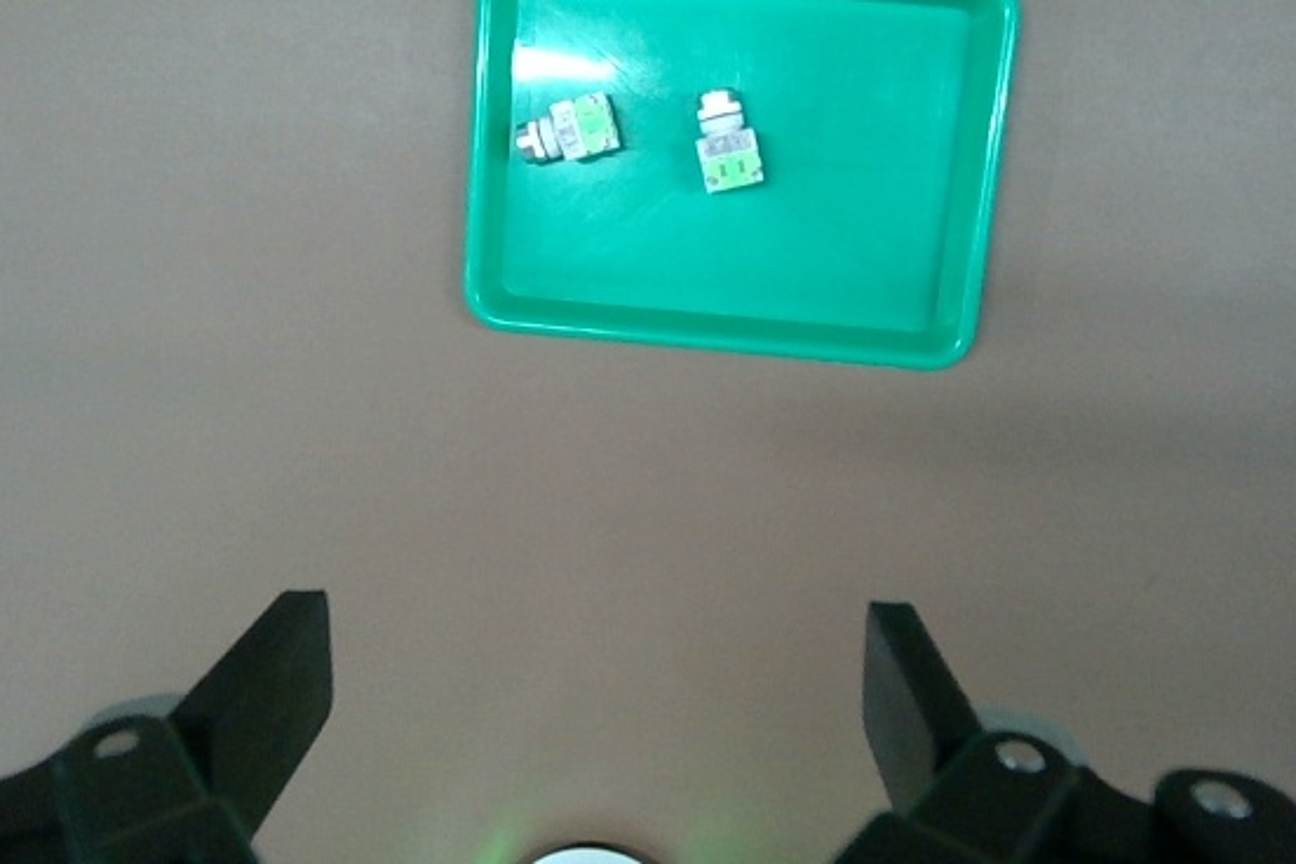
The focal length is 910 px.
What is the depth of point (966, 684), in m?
0.66
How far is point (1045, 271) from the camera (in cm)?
60.7
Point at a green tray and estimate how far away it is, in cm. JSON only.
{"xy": [869, 66], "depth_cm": 58.8}
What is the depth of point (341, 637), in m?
0.69
